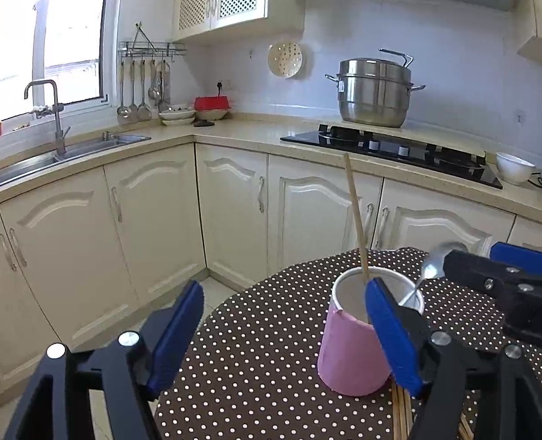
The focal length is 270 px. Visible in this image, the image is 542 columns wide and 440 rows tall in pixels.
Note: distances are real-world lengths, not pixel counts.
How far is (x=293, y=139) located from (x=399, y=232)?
0.472 metres

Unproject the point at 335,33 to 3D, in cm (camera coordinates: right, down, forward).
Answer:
(31.3, -92.6, 110.4)

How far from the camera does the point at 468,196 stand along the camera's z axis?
572 millimetres

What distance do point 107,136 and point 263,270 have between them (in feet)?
3.345

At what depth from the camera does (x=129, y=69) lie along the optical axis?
122.3 centimetres

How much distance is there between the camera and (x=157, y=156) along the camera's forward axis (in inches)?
39.41

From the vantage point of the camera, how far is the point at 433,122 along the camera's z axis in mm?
1004

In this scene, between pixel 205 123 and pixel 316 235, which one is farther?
pixel 205 123

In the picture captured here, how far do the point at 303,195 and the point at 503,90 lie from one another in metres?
0.993

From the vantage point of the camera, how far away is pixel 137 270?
1056 mm

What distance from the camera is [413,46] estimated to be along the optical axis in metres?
0.917

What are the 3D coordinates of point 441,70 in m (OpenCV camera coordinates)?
(0.733, -0.649, 0.884)

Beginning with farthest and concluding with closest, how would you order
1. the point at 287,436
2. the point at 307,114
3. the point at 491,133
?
the point at 307,114, the point at 491,133, the point at 287,436

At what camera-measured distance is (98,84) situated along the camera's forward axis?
1198 millimetres

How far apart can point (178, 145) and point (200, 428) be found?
3.475 ft

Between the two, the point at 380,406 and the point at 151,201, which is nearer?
the point at 380,406

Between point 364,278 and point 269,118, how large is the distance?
4.708 ft

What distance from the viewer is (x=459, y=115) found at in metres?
0.915

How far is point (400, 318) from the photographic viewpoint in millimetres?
86

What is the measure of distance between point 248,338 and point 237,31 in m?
1.482

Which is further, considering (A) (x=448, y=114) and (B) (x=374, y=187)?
(A) (x=448, y=114)

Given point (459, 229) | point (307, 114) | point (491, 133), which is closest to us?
point (459, 229)

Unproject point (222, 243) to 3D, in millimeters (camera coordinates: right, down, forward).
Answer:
(-227, 109, 1267)
